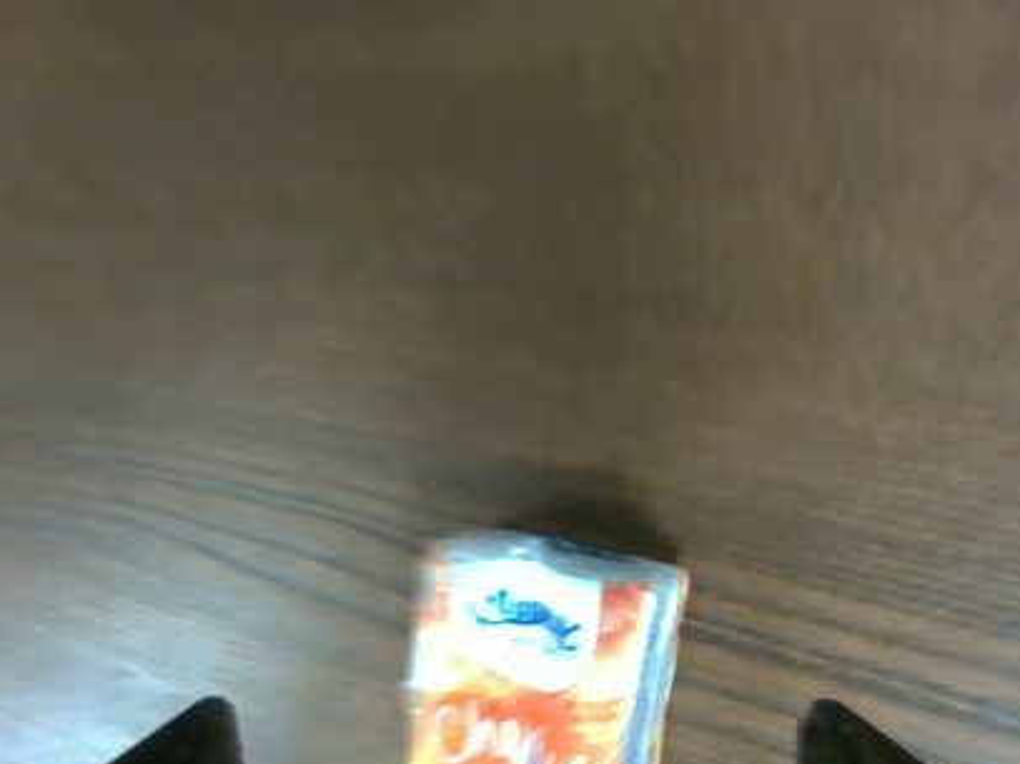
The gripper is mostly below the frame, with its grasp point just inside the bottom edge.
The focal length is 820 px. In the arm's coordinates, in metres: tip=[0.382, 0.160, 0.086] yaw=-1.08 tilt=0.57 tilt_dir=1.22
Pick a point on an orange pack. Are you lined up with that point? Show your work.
Orange pack: at (547, 614)
Where the gripper would land: (650, 622)
Gap right in the picture ≈ -0.020 m
Gap up in the picture ≈ 0.001 m
Picture right, in the arm's axes = (cos(yaw), sin(yaw)) = (cos(-1.08), sin(-1.08)) = (0.471, -0.882)
Picture up, in the arm's axes = (-sin(yaw), cos(yaw)) = (0.882, 0.471)
Move = gap right × picture right + gap up × picture up = -0.020 × (0.471, -0.882) + 0.001 × (0.882, 0.471) = (-0.009, 0.018) m
New position = tip + move = (0.382, 0.160) + (-0.009, 0.018) = (0.373, 0.178) m
Length of the move = √((-0.009)² + 0.018²) = 0.02012 m
Lined up (within 0.02 m)? 0.02012 ≥ 0.02, so no
